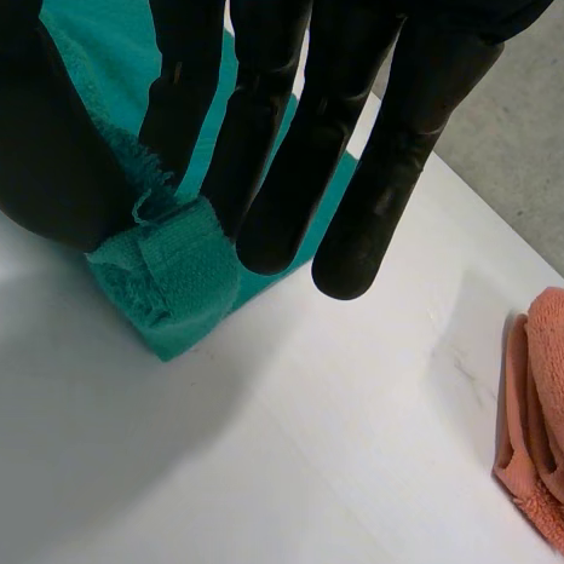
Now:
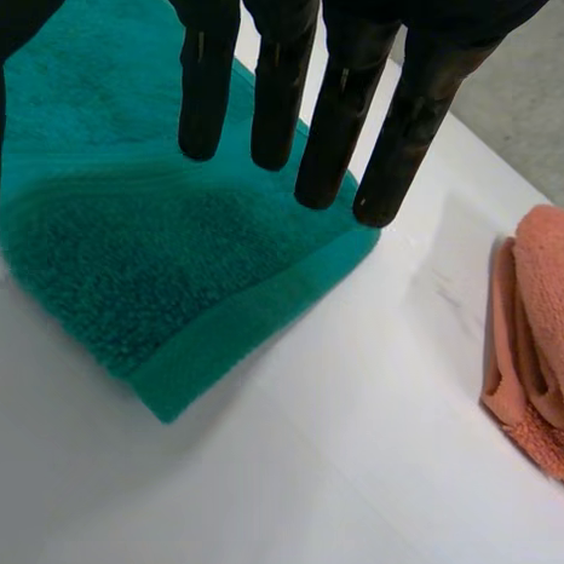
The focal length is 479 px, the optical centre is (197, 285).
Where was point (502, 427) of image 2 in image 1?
[513, 500]
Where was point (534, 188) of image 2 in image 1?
[546, 263]
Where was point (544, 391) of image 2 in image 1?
[553, 469]
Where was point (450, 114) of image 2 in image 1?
[468, 187]
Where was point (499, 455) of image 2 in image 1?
[510, 526]
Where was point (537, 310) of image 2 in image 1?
[548, 391]
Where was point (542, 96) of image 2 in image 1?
[555, 178]
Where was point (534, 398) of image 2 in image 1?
[543, 475]
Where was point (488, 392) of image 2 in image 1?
[500, 465]
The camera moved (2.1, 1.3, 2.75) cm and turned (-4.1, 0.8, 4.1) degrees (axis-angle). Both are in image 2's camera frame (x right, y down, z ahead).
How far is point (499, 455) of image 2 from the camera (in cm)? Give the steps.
Match in image 1: (510, 526)
Lens distortion: small
Without the rotation = (510, 526) rotated by (4.1, -0.8, -4.1) degrees = (506, 461)
Shift in x = 506 − 499 = 7 px, too small to triangulate
Depth ≈ 20.8 cm
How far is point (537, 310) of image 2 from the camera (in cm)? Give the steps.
Match in image 1: (548, 391)
Lens distortion: small
Without the rotation = (548, 391) rotated by (4.1, -0.8, -4.1) degrees = (539, 330)
Shift in y = 330 − 310 = 20 px
Pixels from centre = 330 − 285 = 45 px
Depth = (focal length × move down − pixels from centre × move ahead) / shift = (479 × 1.3 − 45 × 2.75) / 20 = (622.7 − 123.75) / 20 = 498.95 / 20 = 24.9 cm
